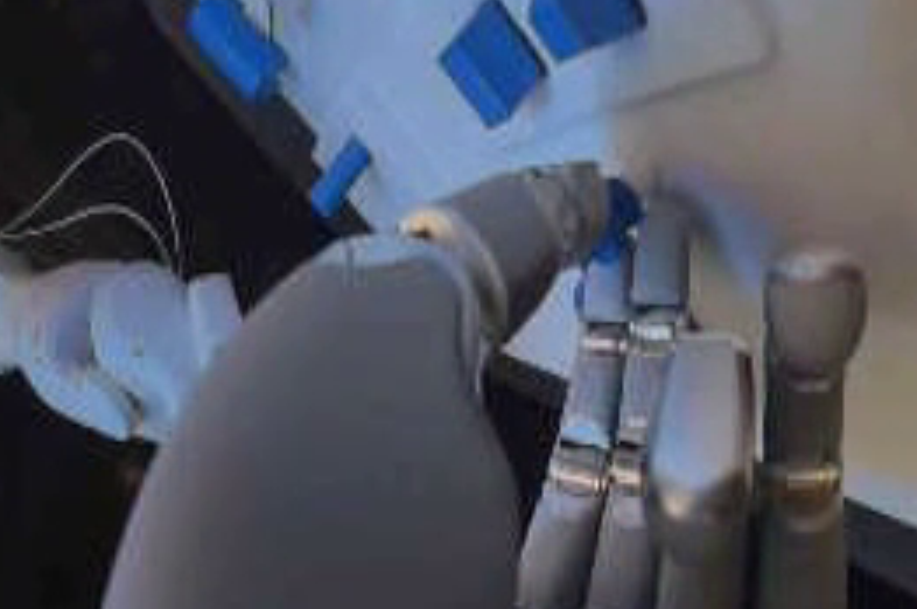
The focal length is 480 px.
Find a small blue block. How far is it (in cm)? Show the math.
Pixel: (495, 61)
Edge pixels: (463, 32), (522, 92)
Size in pixels = sqrt((522 - 463)**2 + (92 - 32)**2) = 84 px
True size ~ 1.8 cm
Depth = focal length * true size / size in pixels = 480 * 1.8 / 84 = 10.3 cm
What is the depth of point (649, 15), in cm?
7.9
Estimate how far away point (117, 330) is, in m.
0.268
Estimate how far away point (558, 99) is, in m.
0.114
